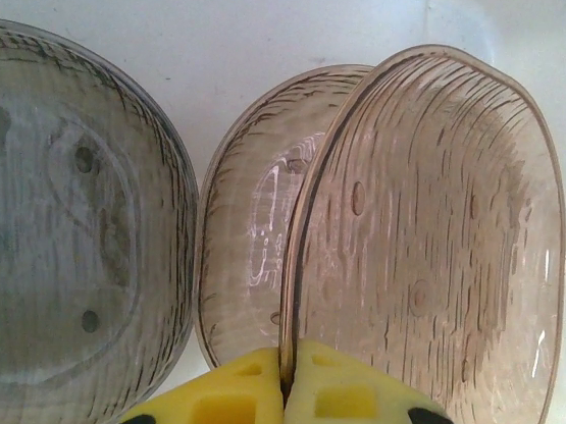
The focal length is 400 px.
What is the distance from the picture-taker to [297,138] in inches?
5.41

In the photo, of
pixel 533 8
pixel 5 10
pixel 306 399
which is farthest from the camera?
pixel 533 8

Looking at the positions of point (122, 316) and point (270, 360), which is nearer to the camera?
point (270, 360)

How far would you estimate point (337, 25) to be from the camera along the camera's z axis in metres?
0.17

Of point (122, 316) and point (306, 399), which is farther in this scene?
point (122, 316)

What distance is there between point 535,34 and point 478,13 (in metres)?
0.03

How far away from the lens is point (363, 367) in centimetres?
7.7

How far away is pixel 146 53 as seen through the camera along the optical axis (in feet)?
0.51

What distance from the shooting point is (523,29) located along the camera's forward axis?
0.19 metres

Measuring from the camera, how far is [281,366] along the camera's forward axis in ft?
0.26

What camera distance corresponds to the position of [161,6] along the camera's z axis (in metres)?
0.15

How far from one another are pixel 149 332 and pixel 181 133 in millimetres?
83

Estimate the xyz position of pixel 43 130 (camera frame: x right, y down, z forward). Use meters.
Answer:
(-0.089, -0.030, 0.149)

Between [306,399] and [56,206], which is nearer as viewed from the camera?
[306,399]

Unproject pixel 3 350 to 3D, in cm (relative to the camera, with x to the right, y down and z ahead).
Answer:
(-10.5, 5.2, 15.0)

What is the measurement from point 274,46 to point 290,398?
0.458ft

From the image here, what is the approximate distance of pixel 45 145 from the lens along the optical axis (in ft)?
0.49

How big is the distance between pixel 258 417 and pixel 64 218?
127 millimetres

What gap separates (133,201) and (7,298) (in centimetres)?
5.8

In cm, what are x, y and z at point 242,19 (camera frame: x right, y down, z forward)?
(-1.6, -7.7, 16.0)

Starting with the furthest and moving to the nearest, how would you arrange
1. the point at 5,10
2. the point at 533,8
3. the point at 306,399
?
the point at 533,8
the point at 5,10
the point at 306,399

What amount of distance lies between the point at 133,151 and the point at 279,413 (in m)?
0.12

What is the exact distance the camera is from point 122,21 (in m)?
0.15
